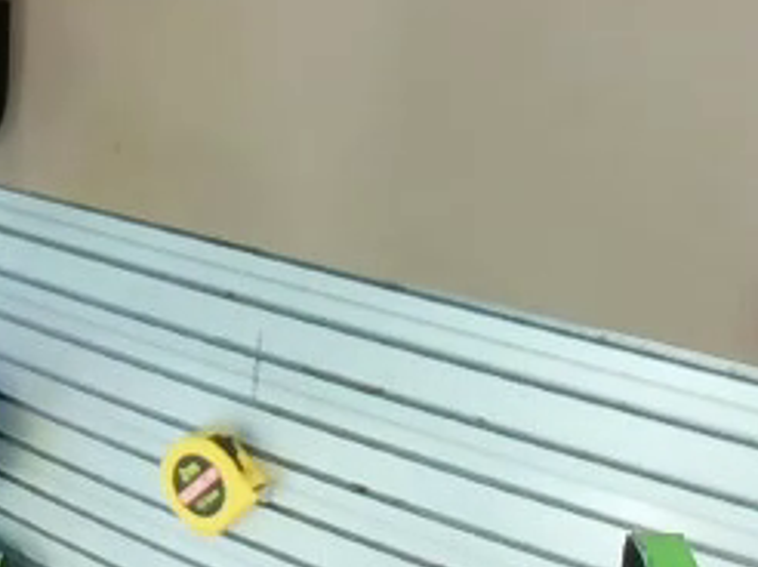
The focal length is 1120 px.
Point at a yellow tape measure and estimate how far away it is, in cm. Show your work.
Position in the image: (217, 482)
Endpoints: (174, 445), (241, 512)
Apparent span = √((241 − 174)² + (512 − 445)²) = 95 px
Physical span ≈ 5.8 cm
Distance = focal length × physical span / apparent span = 1120 × 5.8 / 95 = 68.4 cm
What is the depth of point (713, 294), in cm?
36.6
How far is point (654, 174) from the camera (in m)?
0.371
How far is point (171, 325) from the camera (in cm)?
67.4
